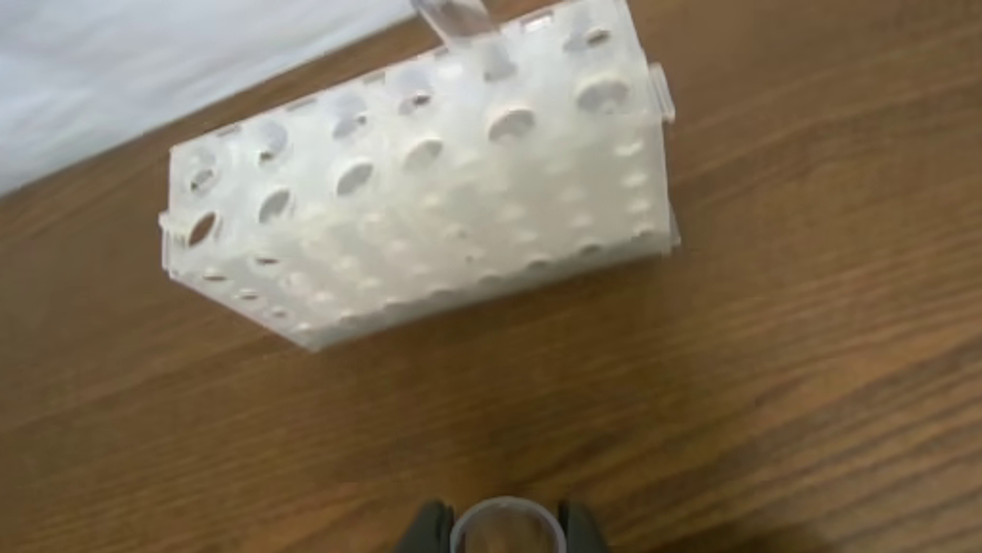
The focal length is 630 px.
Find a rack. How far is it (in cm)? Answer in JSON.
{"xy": [424, 182], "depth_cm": 21.0}
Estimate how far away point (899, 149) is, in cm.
25.9
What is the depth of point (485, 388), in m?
0.278
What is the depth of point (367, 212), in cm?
21.8
